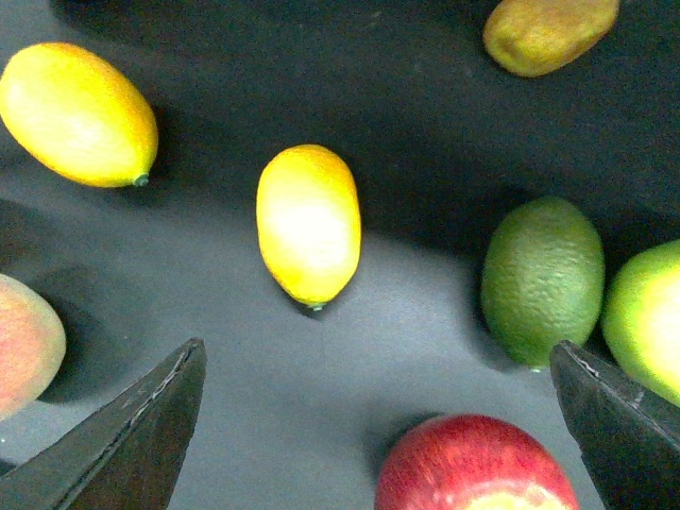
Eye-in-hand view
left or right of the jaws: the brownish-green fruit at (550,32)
right
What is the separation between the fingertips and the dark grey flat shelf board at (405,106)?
0.209 m
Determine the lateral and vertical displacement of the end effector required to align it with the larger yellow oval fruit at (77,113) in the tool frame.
0.138 m left, 0.029 m up
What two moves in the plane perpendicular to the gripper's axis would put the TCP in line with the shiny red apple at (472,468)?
0.045 m right, 0.087 m down
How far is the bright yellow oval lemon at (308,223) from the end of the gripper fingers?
0.115 m
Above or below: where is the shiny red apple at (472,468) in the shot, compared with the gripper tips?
below
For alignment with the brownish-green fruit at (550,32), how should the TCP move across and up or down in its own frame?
0.108 m right, 0.063 m up
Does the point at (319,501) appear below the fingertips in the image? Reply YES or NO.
YES
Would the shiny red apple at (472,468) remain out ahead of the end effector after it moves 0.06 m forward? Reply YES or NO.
NO
